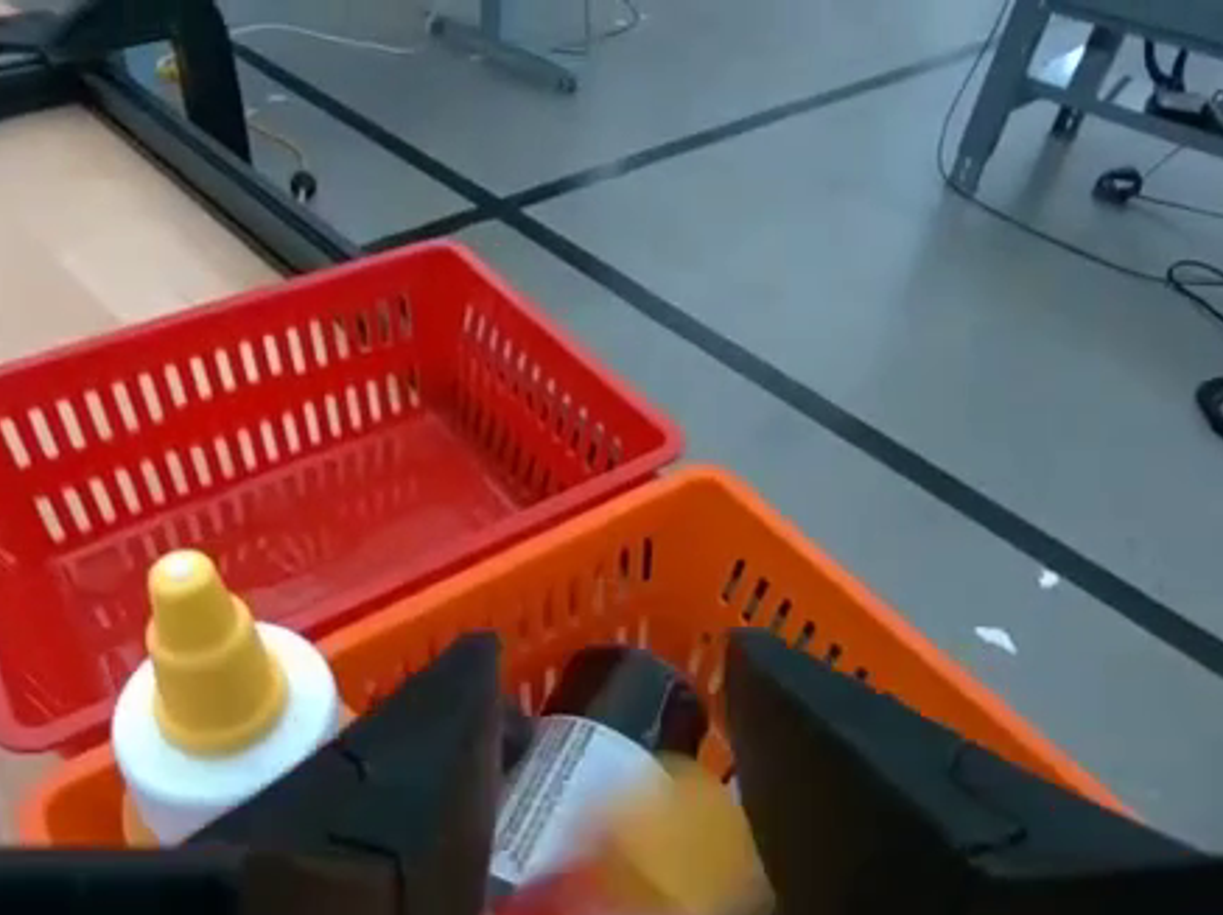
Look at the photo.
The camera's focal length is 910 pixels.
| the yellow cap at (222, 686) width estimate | 1.2 cm |
